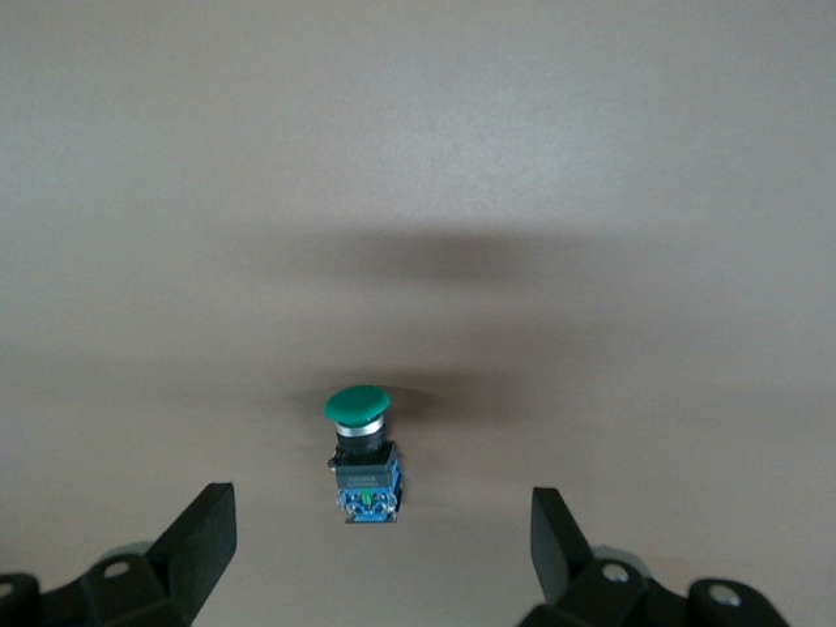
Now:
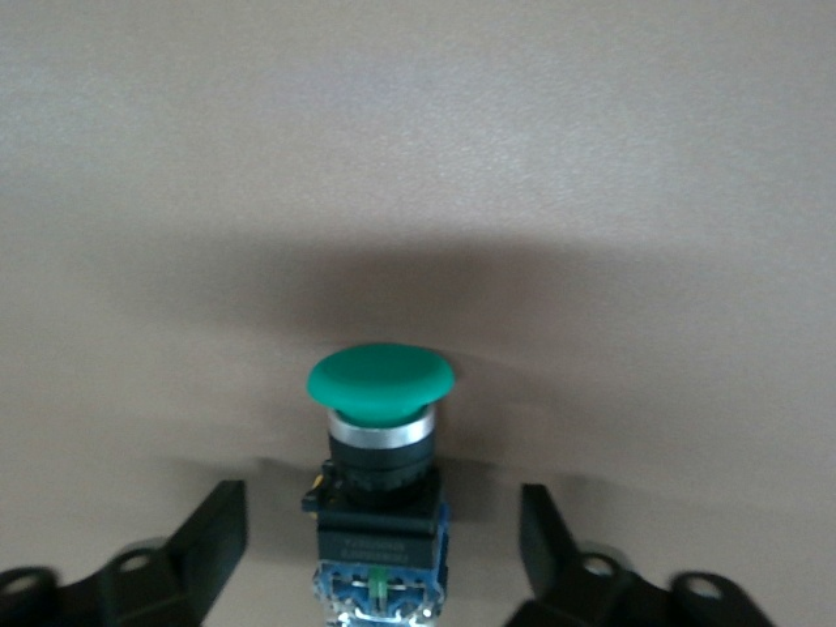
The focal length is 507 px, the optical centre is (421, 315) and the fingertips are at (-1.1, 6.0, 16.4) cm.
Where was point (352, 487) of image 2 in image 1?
[349, 455]
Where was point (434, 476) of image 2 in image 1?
[389, 445]
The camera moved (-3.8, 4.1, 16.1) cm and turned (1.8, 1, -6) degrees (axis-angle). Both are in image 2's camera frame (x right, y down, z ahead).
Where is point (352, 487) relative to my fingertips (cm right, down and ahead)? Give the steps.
In image 1: (349, 455)
Lens distortion: small
Corrected for the turn = (349, 455) rotated by (-1.8, -1, 6) degrees = (324, 464)
Disparity in x = 324 - 352 = -28 px
Pixels from centre = 324 - 421 = -97 px
Depth = (focal length × move right - pixels from centre × move ahead) / disparity = (507 × (-3.8) - (-97) × 16.1) / (-28) = (-1926.6 - (-1561.7)) / (-28) = -364.9 / (-28) = 13.0 cm
Right of the camera = (x - centre x) × depth / focal length = (352 - 421) × 13.0 / 507 = -1.8 cm
Down from the camera = (y - centre y) × depth / focal length = (487 - 315) × 13.0 / 507 = 4.4 cm
From the fingertips = (right, down, depth) - fingertips = (-1.8, 4.4, 13.0) - (-1.1, 6.0, 16.4) = (-0.7, -1.6, -3.4) cm
Between the fingers? no
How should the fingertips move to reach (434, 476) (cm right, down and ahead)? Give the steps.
In image 1: (389, 445)
Lens distortion: small
Corrected for the turn = (389, 445) rotated by (-1.8, -1, 6) degrees = (365, 458)
Disparity in x = 365 - 434 = -69 px
Pixels from centre = 365 - 421 = -56 px
Depth = (focal length × move right - pixels from centre × move ahead) / disparity = (507 × (-3.8) - (-56) × 16.1) / (-69) = (-1926.6 - (-901.6)) / (-69) = -1025 / (-69) = 14.9 cm
Right of the camera = (x - centre x) × depth / focal length = (434 - 421) × 14.9 / 507 = 0.4 cm
Down from the camera = (y - centre y) × depth / focal length = (476 - 315) × 14.9 / 507 = 4.7 cm
From the fingertips = (right, down, depth) - fingertips = (0.4, 4.7, 14.9) - (-1.1, 6.0, 16.4) = (1.5, -1.3, -1.5) cm
Between the fingers? maybe
